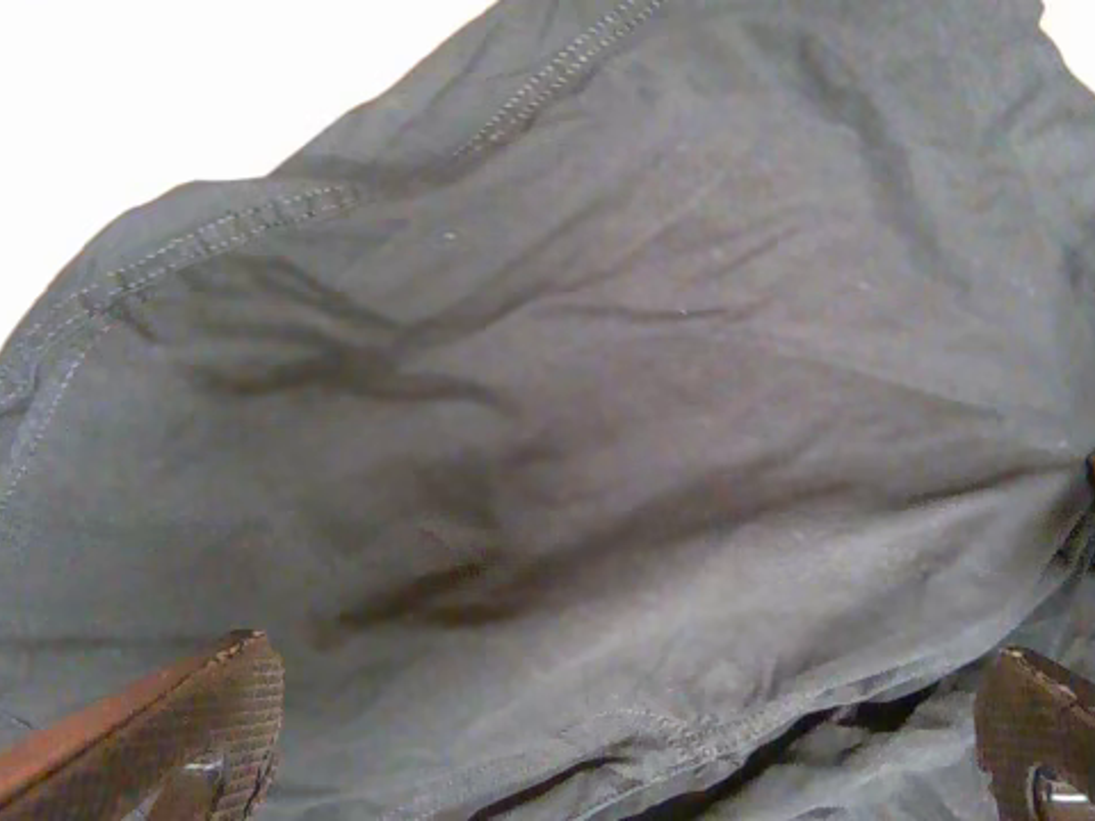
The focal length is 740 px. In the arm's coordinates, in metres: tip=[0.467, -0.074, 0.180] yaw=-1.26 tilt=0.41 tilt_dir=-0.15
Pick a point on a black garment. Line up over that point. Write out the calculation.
Black garment: at (582, 402)
Going straight down, the gripper lands at: (538, 459)
Offset right in the image ≈ 0.016 m
Offset up in the image ≈ 0.021 m
Image right, in the arm's axes = (cos(yaw), sin(yaw)) = (cos(-1.26), sin(-1.26)) = (0.306, -0.952)
Image up, in the arm's axes = (-sin(yaw), cos(yaw)) = (0.952, 0.306)
Move = offset right × image right + offset up × image up = 0.016 × (0.306, -0.952) + 0.021 × (0.952, 0.306) = (0.025, -0.009) m
Target = tip + move = (0.467, -0.074) + (0.025, -0.009) = (0.492, -0.083) m
Length of the move = √(0.025² + (-0.009)²) = 0.027 m
Lined up already (within 0.02 m)? 0.027 ≥ 0.02, so no
